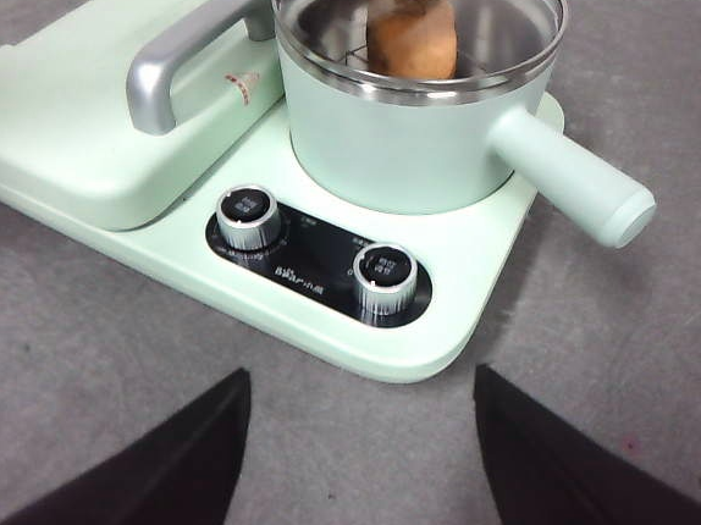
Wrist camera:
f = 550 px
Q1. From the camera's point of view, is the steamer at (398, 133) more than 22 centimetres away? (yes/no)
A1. yes

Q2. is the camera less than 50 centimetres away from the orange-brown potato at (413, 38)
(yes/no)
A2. yes

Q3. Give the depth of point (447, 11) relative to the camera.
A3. ~31.1 centimetres

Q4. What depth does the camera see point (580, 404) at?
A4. ~31.3 centimetres

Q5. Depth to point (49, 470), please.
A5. ~29.1 centimetres

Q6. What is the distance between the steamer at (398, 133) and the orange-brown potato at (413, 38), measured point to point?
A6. ~6.3 centimetres

